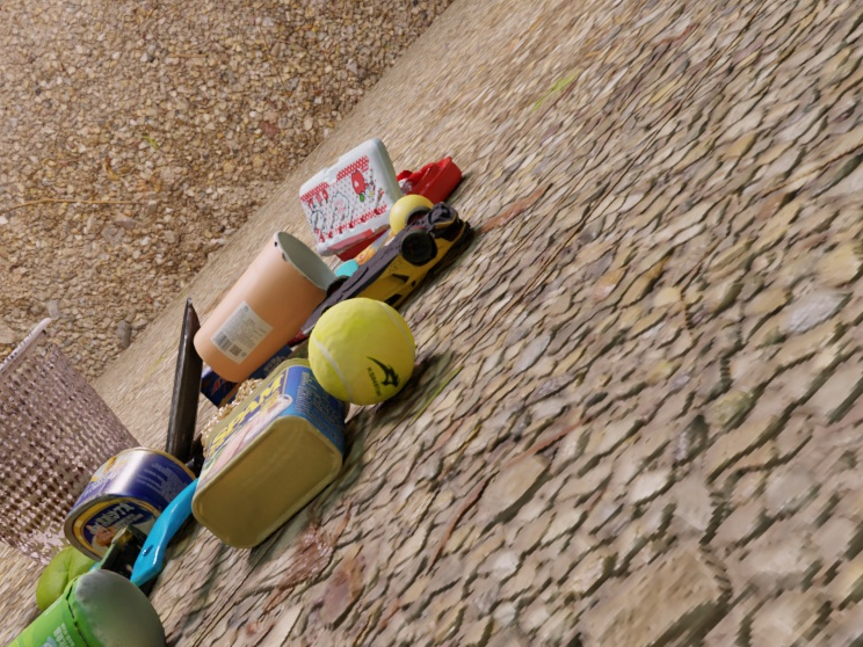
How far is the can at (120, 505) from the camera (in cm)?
85.7
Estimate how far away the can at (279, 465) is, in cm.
66.3
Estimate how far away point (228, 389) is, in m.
1.01
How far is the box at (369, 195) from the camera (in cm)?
103.9
